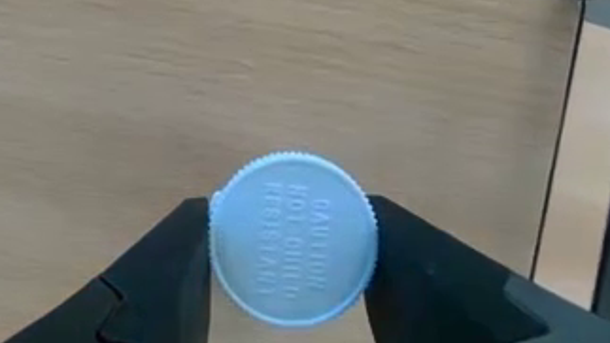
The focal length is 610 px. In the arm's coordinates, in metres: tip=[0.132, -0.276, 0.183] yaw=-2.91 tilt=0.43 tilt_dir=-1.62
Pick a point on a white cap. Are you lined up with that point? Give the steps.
White cap: pixel (291, 213)
Going straight down, the gripper lands at: (293, 221)
Offset right in the image ~ -0.003 m
Offset up in the image ~ 0.003 m
Image right, in the arm's axes = (cos(yaw), sin(yaw)) = (cos(-2.91), sin(-2.91)) = (-0.973, -0.230)
Image up, in the arm's axes = (-sin(yaw), cos(yaw)) = (0.230, -0.973)
Move = offset right * image right + offset up * image up = -0.003 * (-0.973, -0.230) + 0.003 * (0.230, -0.973) = (0.004, -0.002) m
New position = tip + move = (0.132, -0.276) + (0.004, -0.002) = (0.136, -0.278) m
Distance to move = sqrt(0.004**2 + (-0.002)**2) = 0.004 m
Lined up (within 0.02 m)? 0.004 < 0.02, so yes
